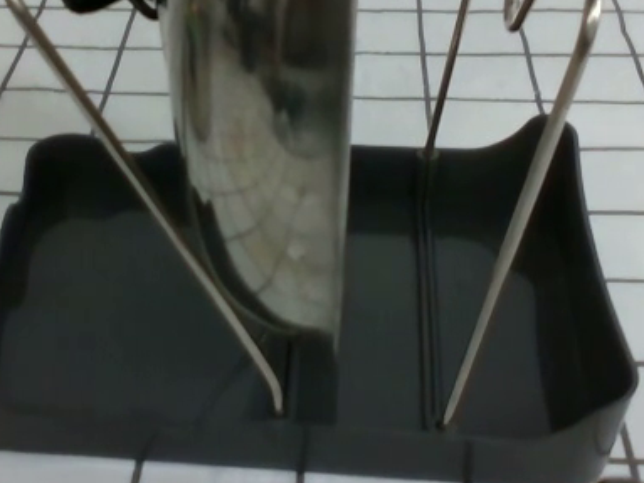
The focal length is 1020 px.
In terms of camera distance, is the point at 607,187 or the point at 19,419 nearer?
the point at 19,419

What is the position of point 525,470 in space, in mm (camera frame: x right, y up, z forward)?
(59, -67, 303)

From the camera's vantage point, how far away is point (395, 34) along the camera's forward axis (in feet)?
1.705

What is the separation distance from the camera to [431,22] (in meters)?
0.528

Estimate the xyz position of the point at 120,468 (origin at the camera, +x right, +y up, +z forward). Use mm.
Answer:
(-62, -70, 310)

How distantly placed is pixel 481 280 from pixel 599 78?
0.157m

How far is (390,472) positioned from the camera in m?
0.307

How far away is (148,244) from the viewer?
15.47 inches

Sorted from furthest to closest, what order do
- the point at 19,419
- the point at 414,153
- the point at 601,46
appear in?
the point at 601,46, the point at 414,153, the point at 19,419

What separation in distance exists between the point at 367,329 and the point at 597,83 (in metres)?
0.197

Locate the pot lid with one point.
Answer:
[266,88]

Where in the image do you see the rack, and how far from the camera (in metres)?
[140, 357], 0.347 metres

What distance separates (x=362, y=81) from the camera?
48.8cm

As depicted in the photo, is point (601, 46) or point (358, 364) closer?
point (358, 364)

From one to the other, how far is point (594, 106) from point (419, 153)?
0.109 meters

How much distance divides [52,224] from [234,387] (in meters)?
0.114

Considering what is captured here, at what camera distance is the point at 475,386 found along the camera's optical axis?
0.335 meters

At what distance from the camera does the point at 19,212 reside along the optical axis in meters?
0.385

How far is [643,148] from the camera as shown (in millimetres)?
444
